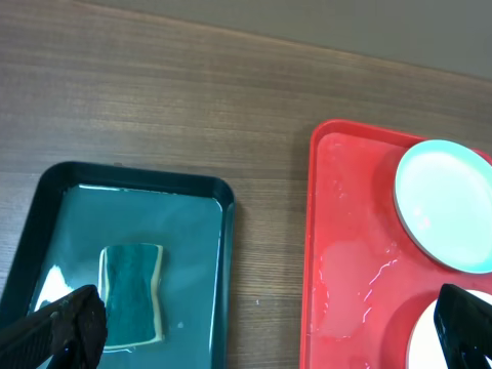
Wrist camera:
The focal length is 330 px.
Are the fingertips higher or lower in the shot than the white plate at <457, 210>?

Lower

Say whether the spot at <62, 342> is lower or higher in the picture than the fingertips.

Lower

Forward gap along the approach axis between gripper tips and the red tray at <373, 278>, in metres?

0.227m

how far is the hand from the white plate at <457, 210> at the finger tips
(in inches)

17.1in

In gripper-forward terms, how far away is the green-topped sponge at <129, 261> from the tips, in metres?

0.174m

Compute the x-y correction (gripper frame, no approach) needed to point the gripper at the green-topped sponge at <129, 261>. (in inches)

Left: 5.1in; down: 5.0in

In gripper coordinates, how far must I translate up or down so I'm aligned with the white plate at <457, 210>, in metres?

Down: 0.155m

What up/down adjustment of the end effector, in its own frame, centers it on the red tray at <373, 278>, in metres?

Down: 0.193m

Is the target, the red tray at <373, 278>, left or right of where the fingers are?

Right

